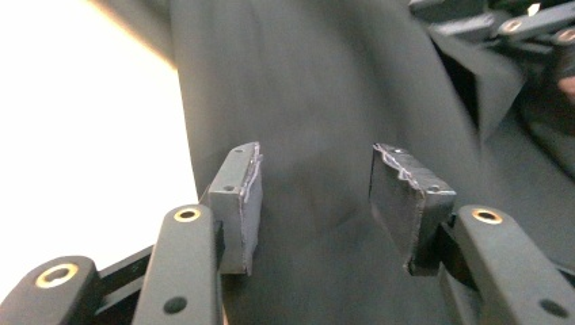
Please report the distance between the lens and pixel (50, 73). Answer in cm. 12.8 cm.
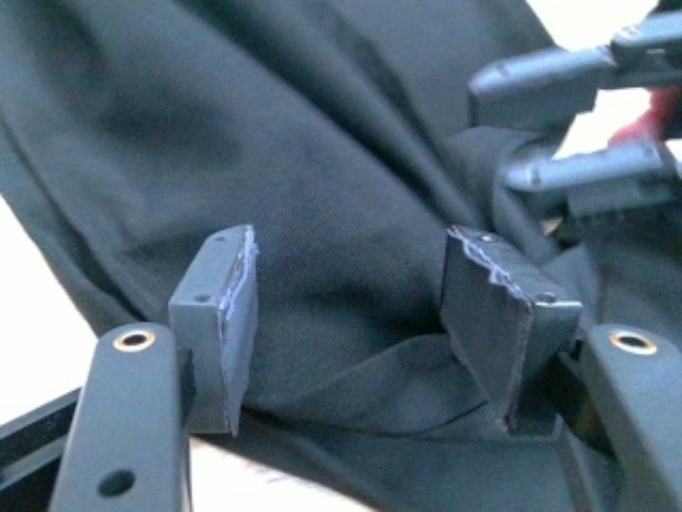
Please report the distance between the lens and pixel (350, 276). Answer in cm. 14.2 cm.
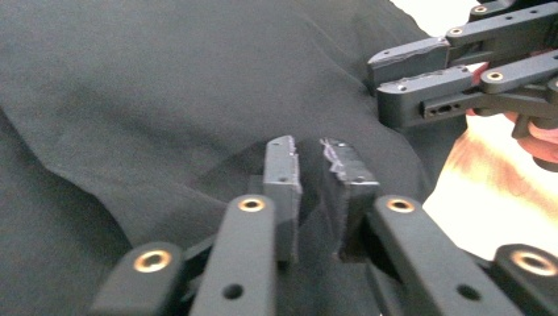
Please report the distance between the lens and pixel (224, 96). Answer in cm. 14.1 cm.
